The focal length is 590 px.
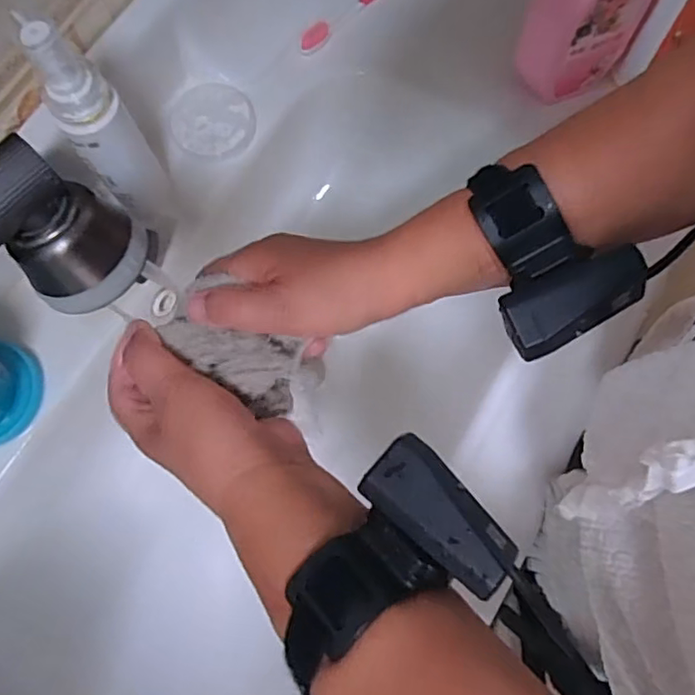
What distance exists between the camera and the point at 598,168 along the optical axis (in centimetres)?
28.2

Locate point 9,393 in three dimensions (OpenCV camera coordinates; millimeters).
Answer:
(-252, 34, 439)

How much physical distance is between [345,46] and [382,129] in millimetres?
81

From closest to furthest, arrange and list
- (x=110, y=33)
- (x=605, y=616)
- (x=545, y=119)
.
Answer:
(x=605, y=616) → (x=110, y=33) → (x=545, y=119)

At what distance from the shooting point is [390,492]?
25.0 centimetres

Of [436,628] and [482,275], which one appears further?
[482,275]

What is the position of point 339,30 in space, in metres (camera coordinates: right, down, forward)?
(-0.008, -0.294, 0.544)

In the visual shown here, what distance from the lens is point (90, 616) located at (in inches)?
18.52

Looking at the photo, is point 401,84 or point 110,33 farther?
point 401,84

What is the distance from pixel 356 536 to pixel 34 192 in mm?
191

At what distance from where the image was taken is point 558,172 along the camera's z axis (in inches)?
11.27

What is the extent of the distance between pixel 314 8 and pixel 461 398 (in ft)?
1.26

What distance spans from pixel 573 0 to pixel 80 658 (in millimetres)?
606

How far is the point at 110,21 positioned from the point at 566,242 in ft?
1.31

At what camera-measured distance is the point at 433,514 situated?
0.800 ft

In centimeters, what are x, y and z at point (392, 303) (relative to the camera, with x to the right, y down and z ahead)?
(2.4, -2.3, 31.1)

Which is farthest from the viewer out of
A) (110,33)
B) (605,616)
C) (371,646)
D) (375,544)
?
(110,33)

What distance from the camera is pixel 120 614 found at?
0.48 meters

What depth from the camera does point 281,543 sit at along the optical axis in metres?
0.26

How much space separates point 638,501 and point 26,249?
265 millimetres

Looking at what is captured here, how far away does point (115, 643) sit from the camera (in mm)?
465

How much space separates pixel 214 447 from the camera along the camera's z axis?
277 millimetres
